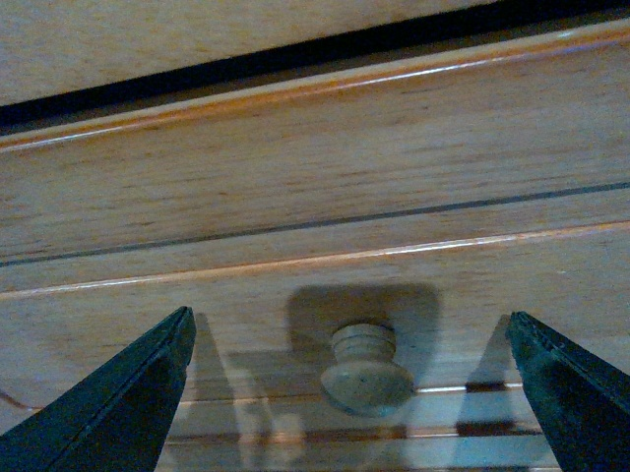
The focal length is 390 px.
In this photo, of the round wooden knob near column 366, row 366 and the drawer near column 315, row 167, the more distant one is the round wooden knob.
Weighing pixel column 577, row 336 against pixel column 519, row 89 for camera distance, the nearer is pixel column 519, row 89.
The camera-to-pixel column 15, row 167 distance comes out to 79mm.
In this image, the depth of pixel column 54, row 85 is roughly 68mm.
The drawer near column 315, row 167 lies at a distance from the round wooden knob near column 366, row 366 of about 53mm.
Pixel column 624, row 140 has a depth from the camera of 70mm.
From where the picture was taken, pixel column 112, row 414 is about 68mm away.
